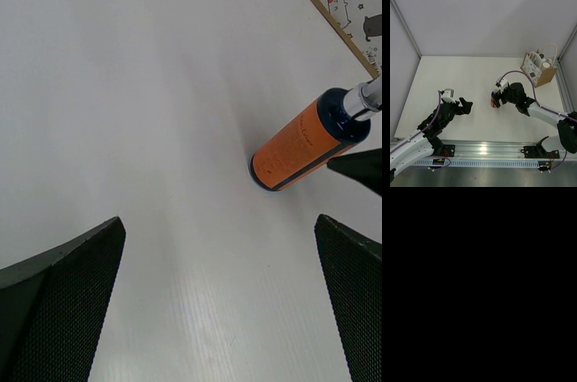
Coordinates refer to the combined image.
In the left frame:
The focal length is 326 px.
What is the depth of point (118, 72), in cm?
36.2
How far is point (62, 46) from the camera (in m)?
0.34
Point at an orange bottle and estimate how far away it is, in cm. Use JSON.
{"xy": [303, 145], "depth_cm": 31.0}
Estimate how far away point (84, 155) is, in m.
0.31
